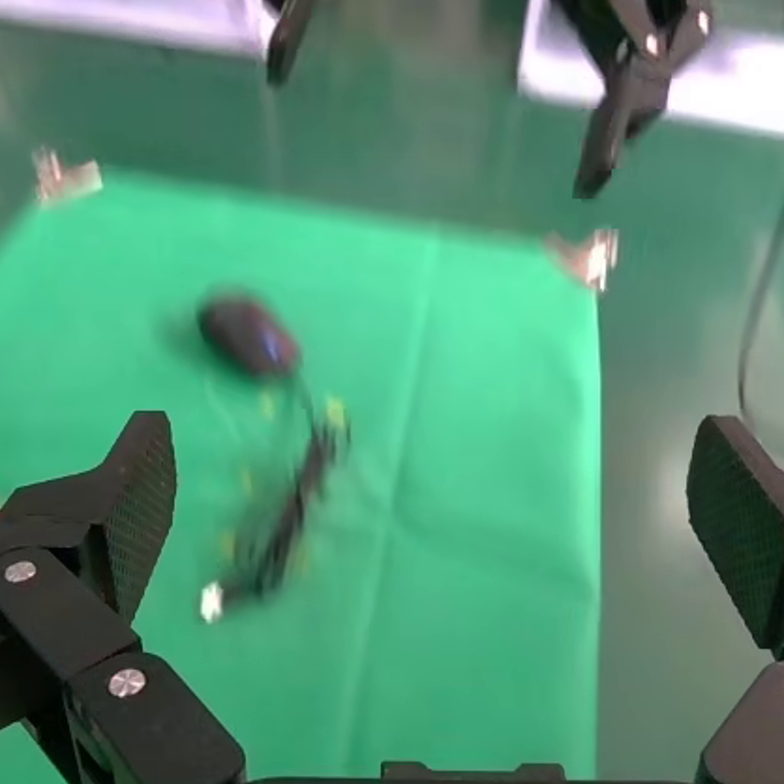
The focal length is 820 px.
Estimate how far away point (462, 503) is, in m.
0.610
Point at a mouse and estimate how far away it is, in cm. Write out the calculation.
Pixel: (244, 332)
Edge pixels: (208, 300), (292, 372)
Span in pixels = sqrt((292 - 208)^2 + (372 - 300)^2) = 111 px
Actual span ≈ 9.2 cm
Depth = focal length * actual span / span in pixels = 820 * 9.2 / 111 = 68.0 cm
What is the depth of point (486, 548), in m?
0.586
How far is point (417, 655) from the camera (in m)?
0.529
